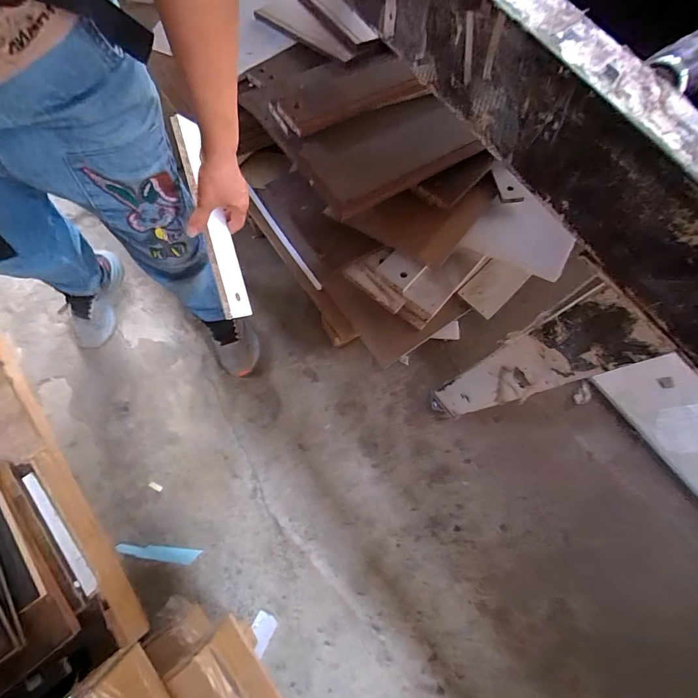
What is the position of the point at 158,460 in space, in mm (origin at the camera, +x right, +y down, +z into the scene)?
(-498, 291, 972)

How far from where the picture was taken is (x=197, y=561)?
902mm

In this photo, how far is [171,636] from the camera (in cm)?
61.3

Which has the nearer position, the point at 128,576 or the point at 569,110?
the point at 569,110

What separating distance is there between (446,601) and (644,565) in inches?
17.96

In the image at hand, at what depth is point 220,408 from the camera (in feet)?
3.32

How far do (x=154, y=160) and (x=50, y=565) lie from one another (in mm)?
637

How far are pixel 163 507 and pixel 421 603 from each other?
2.193 ft

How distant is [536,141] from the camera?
0.31 meters

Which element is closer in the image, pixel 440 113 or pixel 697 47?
pixel 697 47

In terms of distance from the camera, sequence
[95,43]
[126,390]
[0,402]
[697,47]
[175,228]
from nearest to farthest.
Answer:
[697,47] < [95,43] < [175,228] < [0,402] < [126,390]

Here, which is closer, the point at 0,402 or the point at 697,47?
the point at 697,47

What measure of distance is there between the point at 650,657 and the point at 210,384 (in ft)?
3.93

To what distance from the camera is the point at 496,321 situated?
108.1 cm

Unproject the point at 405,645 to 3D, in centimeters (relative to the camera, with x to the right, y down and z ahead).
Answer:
(12.6, 66.4, 83.4)

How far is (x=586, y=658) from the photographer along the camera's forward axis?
31.87 inches

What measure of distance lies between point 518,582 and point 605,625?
0.644 feet

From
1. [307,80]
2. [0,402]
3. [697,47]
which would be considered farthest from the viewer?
[307,80]

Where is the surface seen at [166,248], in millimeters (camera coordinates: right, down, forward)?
(-288, -158, 589)

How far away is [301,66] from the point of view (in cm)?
84.5

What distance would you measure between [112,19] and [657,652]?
4.501 ft

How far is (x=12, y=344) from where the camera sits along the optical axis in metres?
1.07

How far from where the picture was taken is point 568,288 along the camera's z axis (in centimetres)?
74.3
